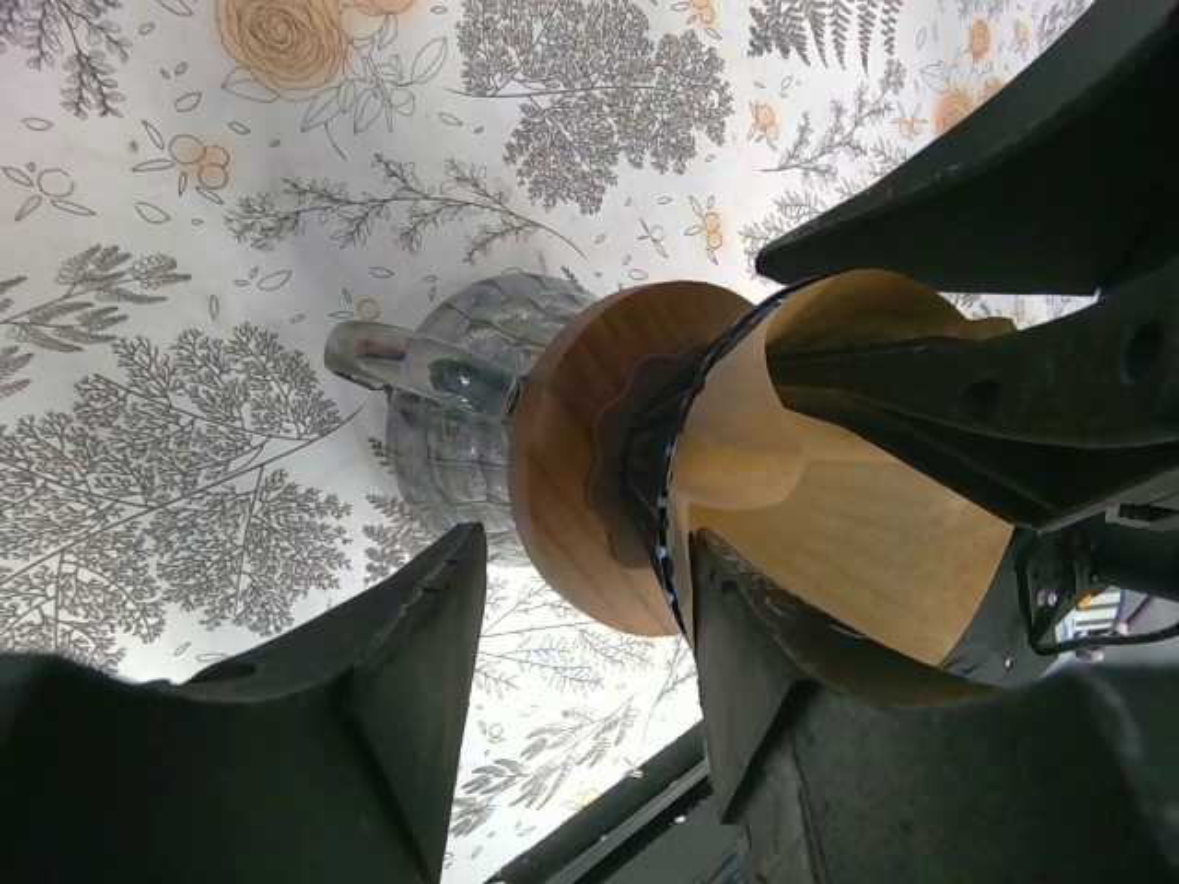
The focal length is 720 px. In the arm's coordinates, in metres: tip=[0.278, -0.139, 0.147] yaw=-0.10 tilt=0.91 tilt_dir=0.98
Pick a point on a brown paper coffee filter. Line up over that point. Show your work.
Brown paper coffee filter: pixel (907, 547)
Going straight down, the gripper lands at: (508, 513)
Gap right in the picture ≈ 0.086 m
Gap up in the picture ≈ -0.007 m
Picture right, in the arm's axes = (cos(yaw), sin(yaw)) = (cos(-0.10), sin(-0.10)) = (0.995, -0.100)
Picture up, in the arm's axes = (-sin(yaw), cos(yaw)) = (0.100, 0.995)
Move = gap right × picture right + gap up × picture up = 0.086 × (0.995, -0.100) + (-0.007) × (0.100, 0.995) = (0.085, -0.016) m
Goal = tip + move = (0.278, -0.139) + (0.085, -0.016) = (0.363, -0.155) m
Distance to move = √(0.085² + (-0.016)²) = 0.086 m
Lined up to begin with (within 0.02 m)? 0.086 ≥ 0.02, so no
